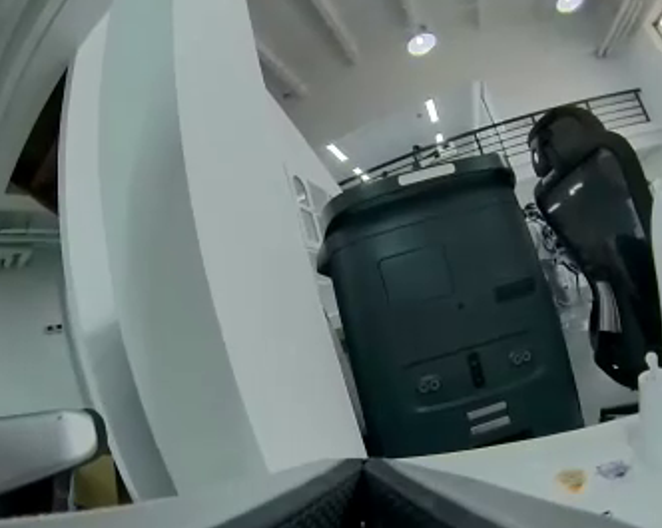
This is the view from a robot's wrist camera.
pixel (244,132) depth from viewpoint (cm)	45.8
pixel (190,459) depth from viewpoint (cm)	33.1
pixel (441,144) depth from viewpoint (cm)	583.6
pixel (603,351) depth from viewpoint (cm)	70.3
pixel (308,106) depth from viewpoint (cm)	592.4
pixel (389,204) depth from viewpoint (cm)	67.3
